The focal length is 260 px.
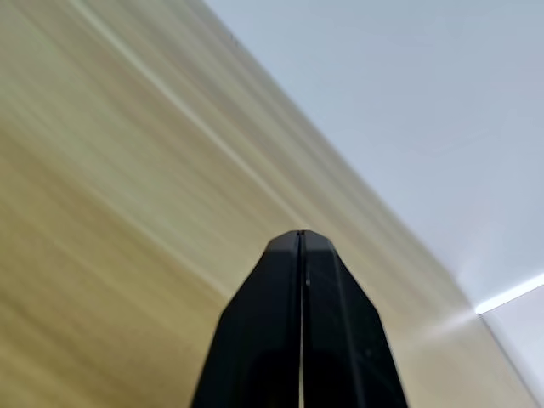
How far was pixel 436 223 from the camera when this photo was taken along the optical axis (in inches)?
22.72

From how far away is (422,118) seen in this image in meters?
0.50

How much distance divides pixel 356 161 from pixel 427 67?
20.1 centimetres

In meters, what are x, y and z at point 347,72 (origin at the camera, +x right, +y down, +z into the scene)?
(0.128, -0.274, 0.486)

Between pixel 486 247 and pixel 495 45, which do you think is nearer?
pixel 495 45

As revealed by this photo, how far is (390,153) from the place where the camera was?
0.54 m

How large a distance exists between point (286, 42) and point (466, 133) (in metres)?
0.38

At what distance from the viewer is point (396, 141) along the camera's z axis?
52.4cm

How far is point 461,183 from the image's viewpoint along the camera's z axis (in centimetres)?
53.0

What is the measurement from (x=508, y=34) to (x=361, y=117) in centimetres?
26.1

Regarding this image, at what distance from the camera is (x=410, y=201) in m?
0.57

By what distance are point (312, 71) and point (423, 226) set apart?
16.08 inches

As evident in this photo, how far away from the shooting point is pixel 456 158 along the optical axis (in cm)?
51.2

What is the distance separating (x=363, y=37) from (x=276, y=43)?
156 mm

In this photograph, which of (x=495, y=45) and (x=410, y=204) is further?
(x=410, y=204)

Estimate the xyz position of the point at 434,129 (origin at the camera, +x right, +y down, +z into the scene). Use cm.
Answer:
(30.1, -17.2, 50.0)

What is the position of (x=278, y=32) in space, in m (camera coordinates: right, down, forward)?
(-0.001, -0.343, 0.477)

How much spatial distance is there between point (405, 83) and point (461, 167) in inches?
7.97

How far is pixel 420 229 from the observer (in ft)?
1.94

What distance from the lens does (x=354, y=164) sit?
557 mm
